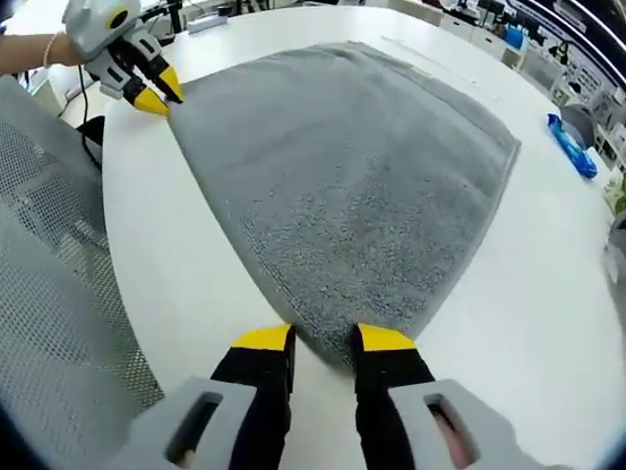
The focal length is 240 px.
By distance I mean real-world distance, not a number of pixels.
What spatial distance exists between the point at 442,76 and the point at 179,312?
476 mm

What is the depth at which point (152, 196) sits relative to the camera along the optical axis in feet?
0.532

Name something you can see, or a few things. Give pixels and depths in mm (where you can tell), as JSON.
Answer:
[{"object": "towel", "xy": [350, 172], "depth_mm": 176}, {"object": "chair", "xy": [40, 274]}]

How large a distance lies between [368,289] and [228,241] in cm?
9.2

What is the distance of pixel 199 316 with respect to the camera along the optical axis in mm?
125

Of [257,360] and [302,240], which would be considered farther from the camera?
[302,240]

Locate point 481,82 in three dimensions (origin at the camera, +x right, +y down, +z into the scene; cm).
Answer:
(35.6, -31.6, 33.2)

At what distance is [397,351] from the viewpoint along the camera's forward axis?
0.083 m

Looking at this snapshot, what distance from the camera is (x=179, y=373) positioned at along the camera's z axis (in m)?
0.108

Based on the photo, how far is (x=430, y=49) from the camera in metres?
0.389

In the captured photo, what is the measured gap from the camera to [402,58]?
32.2 centimetres

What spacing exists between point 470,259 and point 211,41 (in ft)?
1.913

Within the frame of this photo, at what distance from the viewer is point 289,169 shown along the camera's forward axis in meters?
0.175

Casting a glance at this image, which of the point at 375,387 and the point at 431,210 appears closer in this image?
the point at 375,387

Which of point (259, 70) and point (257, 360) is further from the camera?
point (259, 70)

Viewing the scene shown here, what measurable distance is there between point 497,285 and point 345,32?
1.787ft

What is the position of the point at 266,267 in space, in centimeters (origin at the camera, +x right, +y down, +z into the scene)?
(-2.8, 2.0, 14.1)

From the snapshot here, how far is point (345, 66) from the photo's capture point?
0.901 ft
